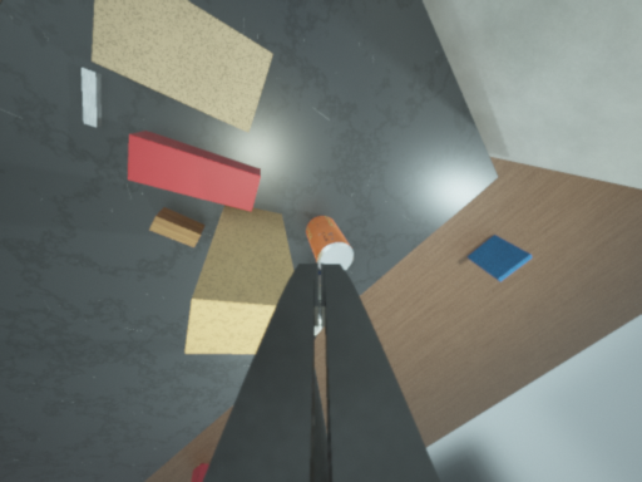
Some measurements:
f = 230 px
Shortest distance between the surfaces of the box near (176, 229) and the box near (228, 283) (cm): 3
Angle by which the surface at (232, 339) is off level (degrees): 0
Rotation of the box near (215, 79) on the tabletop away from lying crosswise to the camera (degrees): 26
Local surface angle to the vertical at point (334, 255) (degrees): 89
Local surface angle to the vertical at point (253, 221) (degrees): 0
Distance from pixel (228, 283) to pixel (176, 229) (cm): 22
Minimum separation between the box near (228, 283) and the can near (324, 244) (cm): 6
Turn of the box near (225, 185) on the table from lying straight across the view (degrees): 22
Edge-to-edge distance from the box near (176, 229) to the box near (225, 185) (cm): 6
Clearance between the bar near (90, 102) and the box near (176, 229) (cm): 13
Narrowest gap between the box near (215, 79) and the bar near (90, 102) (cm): 2
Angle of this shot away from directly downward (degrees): 33
